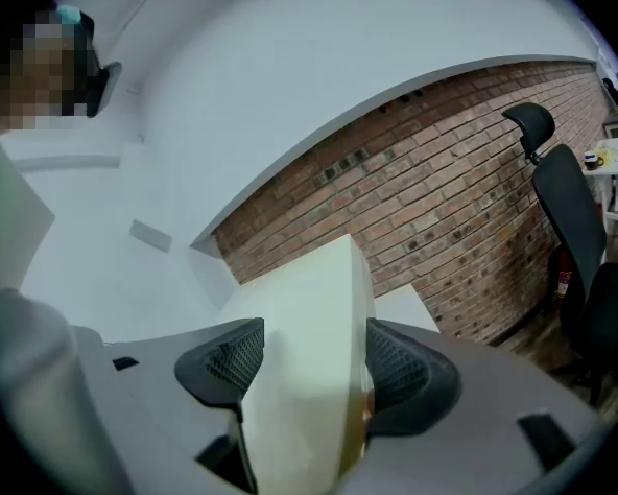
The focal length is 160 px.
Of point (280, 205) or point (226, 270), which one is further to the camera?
point (226, 270)

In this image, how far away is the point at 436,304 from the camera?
24.43 inches

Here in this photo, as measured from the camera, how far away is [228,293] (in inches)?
32.88

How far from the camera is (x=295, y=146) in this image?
1.619 ft

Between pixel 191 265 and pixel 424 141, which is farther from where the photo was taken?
pixel 191 265

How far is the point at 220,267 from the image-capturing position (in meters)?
0.875

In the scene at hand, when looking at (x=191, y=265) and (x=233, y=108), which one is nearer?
(x=233, y=108)

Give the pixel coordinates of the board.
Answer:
(312, 308)

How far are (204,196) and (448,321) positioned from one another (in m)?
1.365

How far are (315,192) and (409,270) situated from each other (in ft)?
1.778

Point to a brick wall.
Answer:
[444,203]

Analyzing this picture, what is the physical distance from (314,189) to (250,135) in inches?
13.67

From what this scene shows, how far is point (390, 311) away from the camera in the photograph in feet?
1.857

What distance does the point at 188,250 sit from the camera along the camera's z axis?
2.448ft

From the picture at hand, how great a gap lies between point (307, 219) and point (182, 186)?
68.2 centimetres

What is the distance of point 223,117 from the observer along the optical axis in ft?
1.676

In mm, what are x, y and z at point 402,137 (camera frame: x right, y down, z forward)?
(386, -451, 507)

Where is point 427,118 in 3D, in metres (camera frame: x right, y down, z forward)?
(0.505, -0.543, 0.452)

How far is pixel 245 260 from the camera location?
856 millimetres
